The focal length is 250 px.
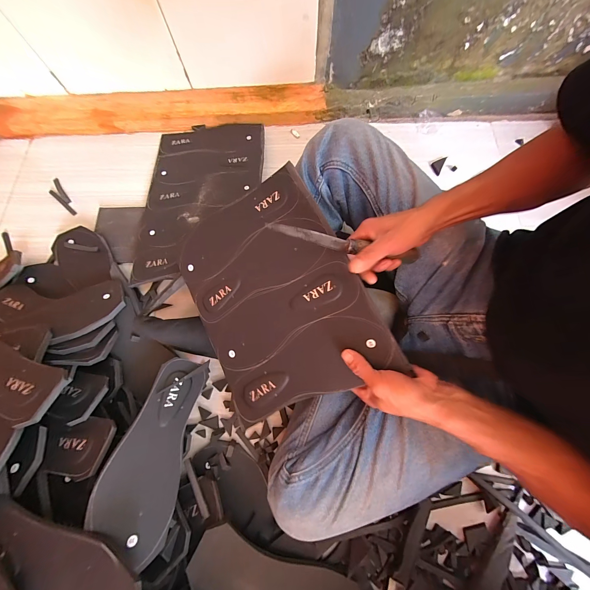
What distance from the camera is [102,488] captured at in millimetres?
325

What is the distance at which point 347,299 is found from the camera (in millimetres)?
348

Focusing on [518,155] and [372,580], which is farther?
[372,580]

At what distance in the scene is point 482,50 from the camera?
56.7 cm

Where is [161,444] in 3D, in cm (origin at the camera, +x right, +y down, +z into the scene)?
(-19.8, 22.1, 37.6)

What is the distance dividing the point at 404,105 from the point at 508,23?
218 millimetres

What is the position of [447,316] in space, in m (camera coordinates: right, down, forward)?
(0.218, 0.031, 0.364)

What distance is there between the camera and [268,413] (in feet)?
1.235

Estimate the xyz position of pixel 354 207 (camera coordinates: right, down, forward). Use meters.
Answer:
(0.098, -0.143, 0.416)

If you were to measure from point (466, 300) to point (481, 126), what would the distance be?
0.572 meters

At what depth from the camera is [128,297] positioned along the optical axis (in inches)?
19.62

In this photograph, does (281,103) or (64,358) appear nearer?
(64,358)

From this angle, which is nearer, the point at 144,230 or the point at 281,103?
the point at 144,230

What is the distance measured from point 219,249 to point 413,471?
1.410ft

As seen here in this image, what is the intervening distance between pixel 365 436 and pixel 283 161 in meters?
0.615

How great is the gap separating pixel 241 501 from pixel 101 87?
3.117ft

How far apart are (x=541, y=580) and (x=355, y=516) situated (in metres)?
0.349

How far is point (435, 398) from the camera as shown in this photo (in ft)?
0.925

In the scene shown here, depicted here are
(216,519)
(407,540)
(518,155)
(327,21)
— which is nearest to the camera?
(518,155)

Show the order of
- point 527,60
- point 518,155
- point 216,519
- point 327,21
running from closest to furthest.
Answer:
1. point 518,155
2. point 216,519
3. point 327,21
4. point 527,60

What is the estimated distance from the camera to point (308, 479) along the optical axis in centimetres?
32.1

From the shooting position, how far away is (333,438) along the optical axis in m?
0.346

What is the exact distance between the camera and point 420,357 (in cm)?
37.1
